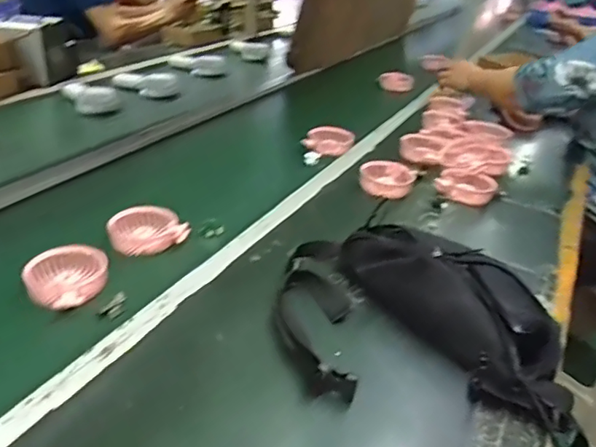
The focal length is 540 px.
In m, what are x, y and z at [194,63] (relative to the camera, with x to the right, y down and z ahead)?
(-0.286, -0.444, 1.512)

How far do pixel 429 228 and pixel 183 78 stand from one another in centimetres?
95.5

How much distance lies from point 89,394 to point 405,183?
0.604 m

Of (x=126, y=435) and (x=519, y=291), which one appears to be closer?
(x=126, y=435)

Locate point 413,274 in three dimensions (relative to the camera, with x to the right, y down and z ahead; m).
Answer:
(0.133, 0.059, 0.627)

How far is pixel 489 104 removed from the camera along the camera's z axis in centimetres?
129.1

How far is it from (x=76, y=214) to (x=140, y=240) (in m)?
0.145

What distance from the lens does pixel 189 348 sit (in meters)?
0.563

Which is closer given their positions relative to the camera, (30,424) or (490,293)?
(30,424)

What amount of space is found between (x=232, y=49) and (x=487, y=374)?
55.79 inches

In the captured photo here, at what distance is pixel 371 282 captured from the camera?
2.145 feet

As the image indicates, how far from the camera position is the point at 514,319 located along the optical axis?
23.39 inches

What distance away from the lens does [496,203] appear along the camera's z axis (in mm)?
911

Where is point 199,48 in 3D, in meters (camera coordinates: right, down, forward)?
(-0.327, -0.581, 1.805)

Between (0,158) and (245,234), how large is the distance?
2.543ft

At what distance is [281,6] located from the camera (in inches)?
95.67

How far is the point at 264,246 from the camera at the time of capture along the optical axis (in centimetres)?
73.2

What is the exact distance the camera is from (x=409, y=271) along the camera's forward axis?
63.0 cm

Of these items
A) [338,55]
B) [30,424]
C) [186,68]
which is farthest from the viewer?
[338,55]

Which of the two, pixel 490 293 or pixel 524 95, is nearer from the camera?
pixel 490 293

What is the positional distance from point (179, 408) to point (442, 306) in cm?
29.5

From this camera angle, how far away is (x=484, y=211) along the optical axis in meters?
0.923

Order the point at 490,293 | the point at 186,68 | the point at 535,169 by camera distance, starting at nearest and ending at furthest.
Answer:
the point at 490,293 < the point at 535,169 < the point at 186,68
